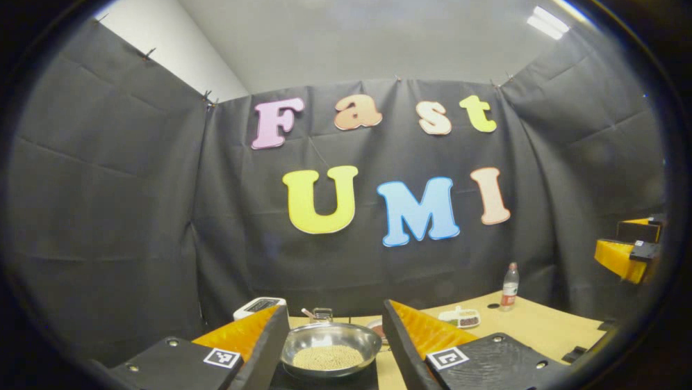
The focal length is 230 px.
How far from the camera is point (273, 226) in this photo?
3.256 ft

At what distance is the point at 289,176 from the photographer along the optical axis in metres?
1.040

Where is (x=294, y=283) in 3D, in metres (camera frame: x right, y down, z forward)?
(-0.238, 0.466, 0.937)

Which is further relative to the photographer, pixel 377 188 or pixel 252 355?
pixel 377 188

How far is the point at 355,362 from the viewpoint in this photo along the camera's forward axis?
0.440 meters

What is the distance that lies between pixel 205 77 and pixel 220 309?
2195mm

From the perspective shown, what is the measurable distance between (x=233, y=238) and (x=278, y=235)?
0.249m

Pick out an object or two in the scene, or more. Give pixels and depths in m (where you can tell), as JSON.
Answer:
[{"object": "divided dish", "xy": [460, 318], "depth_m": 0.655}, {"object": "white toaster", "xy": [259, 305]}, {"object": "wooden table", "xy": [542, 327]}, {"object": "bottle", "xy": [508, 286], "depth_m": 0.627}]

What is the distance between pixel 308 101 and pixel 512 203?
1.310m

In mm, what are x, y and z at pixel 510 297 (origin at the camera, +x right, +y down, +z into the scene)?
(654, 452, 605)

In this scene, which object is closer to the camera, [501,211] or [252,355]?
[252,355]

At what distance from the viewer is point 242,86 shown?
2.272m

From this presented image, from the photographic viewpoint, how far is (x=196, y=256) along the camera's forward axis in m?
0.934

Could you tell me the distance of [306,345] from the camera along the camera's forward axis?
0.529 metres

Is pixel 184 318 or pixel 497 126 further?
pixel 497 126

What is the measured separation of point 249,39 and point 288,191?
7.041 ft

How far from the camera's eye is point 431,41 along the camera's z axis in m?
1.733

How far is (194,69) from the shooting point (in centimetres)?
135.1
